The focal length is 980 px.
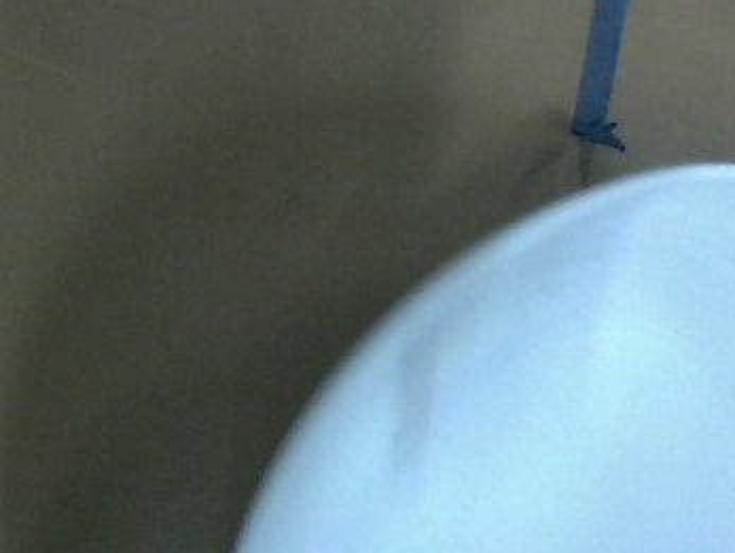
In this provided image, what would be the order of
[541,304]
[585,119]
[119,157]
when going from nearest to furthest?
[119,157] → [541,304] → [585,119]

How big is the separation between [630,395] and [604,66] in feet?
0.25

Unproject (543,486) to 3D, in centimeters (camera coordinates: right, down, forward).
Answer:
(3.8, 4.6, 21.9)

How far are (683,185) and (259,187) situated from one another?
0.288ft

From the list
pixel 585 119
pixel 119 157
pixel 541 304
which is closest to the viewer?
pixel 119 157

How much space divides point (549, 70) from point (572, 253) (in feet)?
0.15

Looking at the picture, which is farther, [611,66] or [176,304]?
[611,66]

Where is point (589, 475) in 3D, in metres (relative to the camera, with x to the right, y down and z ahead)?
(0.049, 0.044, 0.224)

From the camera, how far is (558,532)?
0.23m

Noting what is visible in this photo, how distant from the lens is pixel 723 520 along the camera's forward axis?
0.25 meters

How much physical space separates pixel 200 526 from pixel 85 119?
0.280ft

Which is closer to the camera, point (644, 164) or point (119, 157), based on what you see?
point (119, 157)

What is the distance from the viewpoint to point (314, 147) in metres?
0.20

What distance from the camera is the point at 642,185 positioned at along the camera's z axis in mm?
205

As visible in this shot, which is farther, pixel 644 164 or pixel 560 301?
pixel 644 164

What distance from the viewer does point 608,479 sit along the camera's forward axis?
0.23m

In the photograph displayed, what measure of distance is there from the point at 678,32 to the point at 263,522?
153mm

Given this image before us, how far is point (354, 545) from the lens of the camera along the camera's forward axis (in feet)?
0.65

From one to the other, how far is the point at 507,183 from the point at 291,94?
5.7 cm

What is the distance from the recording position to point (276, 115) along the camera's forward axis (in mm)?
193

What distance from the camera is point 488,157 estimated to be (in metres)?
0.22

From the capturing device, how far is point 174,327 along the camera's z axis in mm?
189

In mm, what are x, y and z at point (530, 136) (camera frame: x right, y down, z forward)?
(36, -31, 226)
